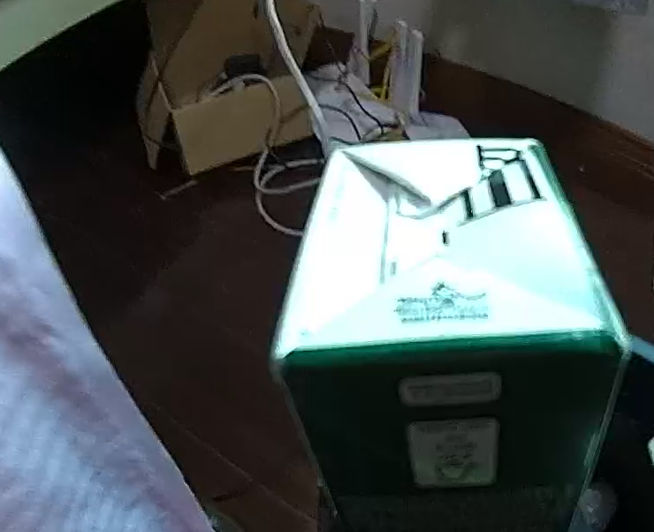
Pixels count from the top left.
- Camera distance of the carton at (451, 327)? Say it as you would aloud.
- Six centimetres
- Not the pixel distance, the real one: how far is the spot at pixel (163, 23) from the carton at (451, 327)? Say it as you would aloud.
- Ninety-six centimetres
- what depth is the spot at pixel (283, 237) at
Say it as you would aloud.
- Seventy centimetres
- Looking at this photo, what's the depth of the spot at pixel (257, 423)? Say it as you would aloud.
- Fifty-three centimetres
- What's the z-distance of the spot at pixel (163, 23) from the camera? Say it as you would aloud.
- Eighty-five centimetres
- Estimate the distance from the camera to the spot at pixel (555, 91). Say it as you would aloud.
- Seventy-seven centimetres
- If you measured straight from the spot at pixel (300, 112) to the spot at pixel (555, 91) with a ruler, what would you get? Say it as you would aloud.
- Thirty-nine centimetres
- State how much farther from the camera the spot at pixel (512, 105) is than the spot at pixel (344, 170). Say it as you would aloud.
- Seventy-two centimetres
